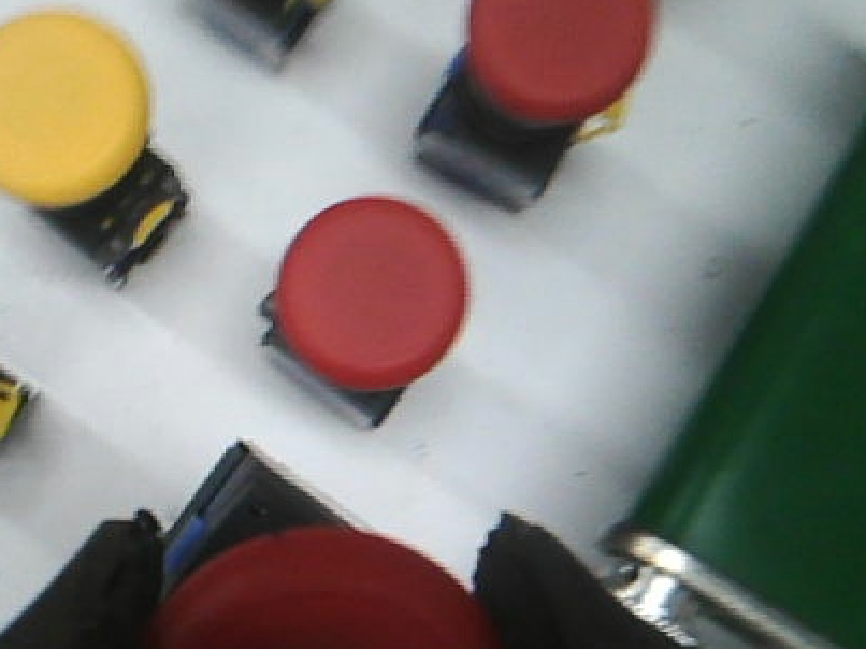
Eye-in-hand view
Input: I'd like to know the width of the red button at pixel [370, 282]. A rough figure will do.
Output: Around 4 cm.
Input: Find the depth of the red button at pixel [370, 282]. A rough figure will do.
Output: Around 20 cm.
